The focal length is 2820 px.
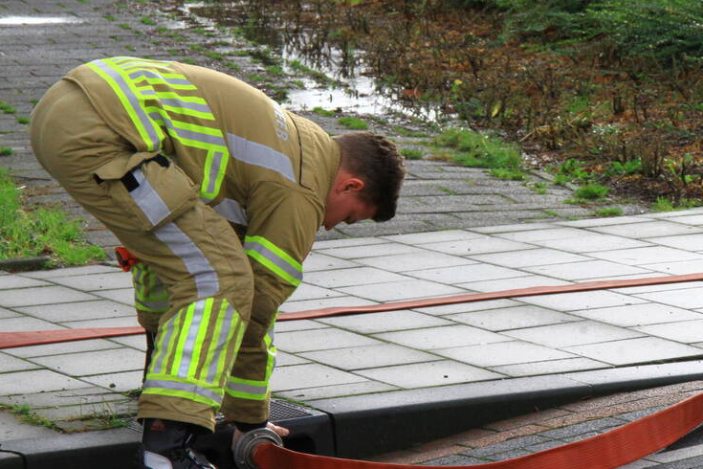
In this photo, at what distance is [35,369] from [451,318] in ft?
7.94

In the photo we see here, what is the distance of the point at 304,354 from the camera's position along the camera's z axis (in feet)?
36.2

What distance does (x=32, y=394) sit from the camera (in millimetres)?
9721

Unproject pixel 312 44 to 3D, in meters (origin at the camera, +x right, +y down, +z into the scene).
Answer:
(-0.41, -1.99, 29.61)

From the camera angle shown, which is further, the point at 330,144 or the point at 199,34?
the point at 199,34

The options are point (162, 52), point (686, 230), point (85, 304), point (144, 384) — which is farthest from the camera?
point (162, 52)

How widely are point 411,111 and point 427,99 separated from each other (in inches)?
31.8

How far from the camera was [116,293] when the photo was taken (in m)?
13.2

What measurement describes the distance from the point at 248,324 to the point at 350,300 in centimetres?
433

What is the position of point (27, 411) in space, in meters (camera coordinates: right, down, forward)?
(-1.06, 0.58, 9.27)

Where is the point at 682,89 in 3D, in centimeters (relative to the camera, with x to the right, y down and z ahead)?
(285, -125, 2427)

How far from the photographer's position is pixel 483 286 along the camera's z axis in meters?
13.4

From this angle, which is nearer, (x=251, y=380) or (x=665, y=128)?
(x=251, y=380)

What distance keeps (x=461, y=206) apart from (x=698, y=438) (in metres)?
8.12

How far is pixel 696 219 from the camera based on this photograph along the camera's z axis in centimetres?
1675

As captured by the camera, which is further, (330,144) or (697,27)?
(697,27)

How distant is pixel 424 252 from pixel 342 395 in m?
5.37

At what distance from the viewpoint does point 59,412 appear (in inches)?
365

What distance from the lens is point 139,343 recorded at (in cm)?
1125

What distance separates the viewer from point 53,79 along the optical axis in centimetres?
2505

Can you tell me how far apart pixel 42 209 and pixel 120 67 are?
27.2 feet

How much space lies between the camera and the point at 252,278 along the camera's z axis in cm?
830

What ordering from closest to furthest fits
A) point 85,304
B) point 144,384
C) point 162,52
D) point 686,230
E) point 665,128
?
point 144,384 < point 85,304 < point 686,230 < point 665,128 < point 162,52
